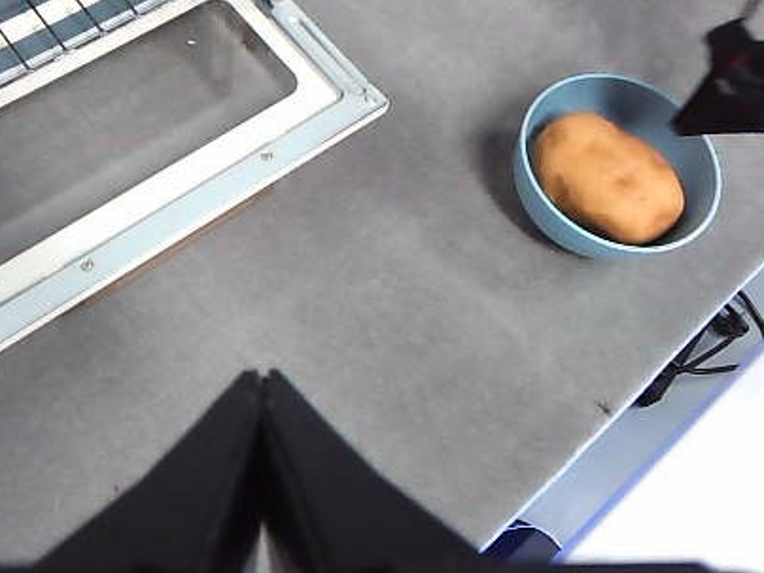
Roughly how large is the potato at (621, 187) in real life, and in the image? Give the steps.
Real size ≈ 9.4 cm
Edge pixels: (535, 139), (678, 220)
Size in the image = √((678 − 535)² + (220 − 139)²) = 164 px
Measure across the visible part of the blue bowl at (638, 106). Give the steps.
Real size ≈ 12.0 cm
Edge pixels: (513, 166), (717, 166)
Size in the image = 717 − 513 = 204 px
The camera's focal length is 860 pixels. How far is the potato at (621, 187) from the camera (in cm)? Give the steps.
Distance = focal length × real size ÷ size in the image = 860 × 9.4 ÷ 164 = 49.3 cm
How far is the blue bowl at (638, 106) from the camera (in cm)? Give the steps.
Distance = focal length × real size ÷ size in the image = 860 × 12.0 ÷ 204 = 50.6 cm
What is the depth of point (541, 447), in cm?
48.5
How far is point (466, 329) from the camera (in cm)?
51.1
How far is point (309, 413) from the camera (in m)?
0.115
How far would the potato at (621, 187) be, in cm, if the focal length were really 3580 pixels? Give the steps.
Distance = focal length × real size ÷ size in the image = 3580 × 9.4 ÷ 164 = 205.2 cm
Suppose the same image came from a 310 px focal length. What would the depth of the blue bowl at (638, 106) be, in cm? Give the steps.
Distance = focal length × real size ÷ size in the image = 310 × 12.0 ÷ 204 = 18.2 cm
